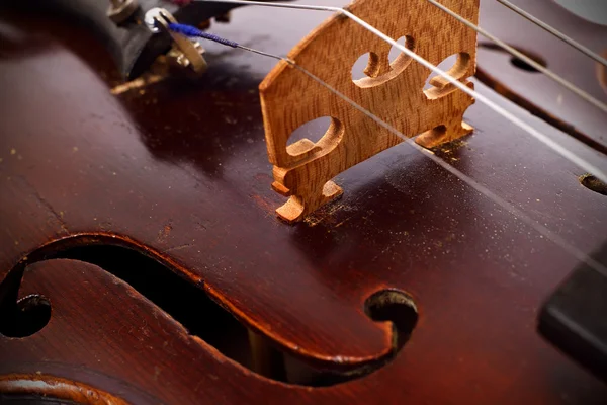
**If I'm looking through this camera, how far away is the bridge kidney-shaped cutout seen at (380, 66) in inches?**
about 6.3 inches

